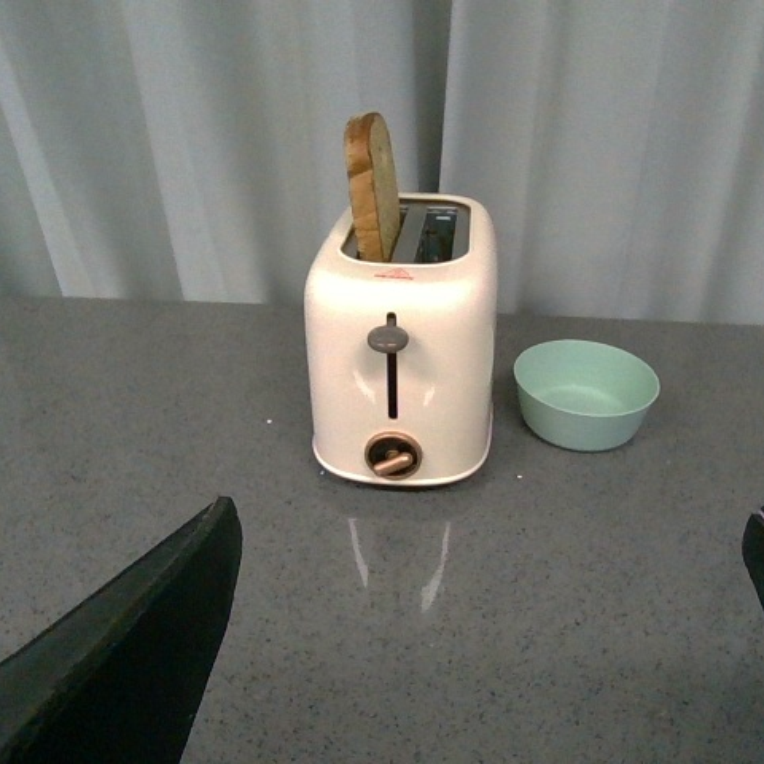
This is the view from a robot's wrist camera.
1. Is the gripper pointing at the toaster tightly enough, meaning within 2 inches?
no
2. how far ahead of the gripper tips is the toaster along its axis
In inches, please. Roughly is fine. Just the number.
11
